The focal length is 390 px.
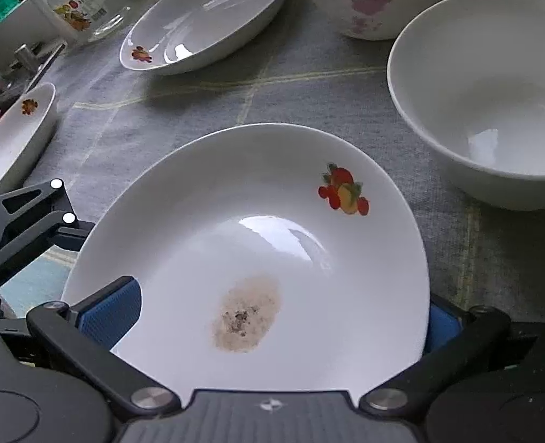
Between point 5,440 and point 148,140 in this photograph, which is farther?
point 148,140

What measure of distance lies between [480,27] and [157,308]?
215 mm

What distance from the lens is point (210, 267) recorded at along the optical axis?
7.89 inches

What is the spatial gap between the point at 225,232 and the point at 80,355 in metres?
0.141

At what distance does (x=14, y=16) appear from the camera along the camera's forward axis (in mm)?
633

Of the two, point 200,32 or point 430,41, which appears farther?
point 200,32

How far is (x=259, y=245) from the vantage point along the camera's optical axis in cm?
19.4

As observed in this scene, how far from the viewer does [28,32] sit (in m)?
0.667

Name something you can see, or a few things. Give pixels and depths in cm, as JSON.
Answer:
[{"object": "oval dish", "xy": [204, 21], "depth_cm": 35.4}, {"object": "glazed plate", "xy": [263, 252], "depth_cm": 19.1}]

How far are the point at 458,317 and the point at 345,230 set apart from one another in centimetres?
7.9

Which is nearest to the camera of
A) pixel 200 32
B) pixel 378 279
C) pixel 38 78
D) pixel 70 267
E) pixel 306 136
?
pixel 378 279

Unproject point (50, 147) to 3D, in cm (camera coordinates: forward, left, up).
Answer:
(36.0, 22.9, 7.2)

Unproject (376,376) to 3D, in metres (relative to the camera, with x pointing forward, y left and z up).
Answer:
(0.118, -0.033, -0.050)

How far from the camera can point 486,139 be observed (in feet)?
0.541

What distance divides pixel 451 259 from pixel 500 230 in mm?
26

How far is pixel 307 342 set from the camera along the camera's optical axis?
0.159m

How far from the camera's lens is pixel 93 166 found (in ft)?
1.023

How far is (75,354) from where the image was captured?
0.068 m
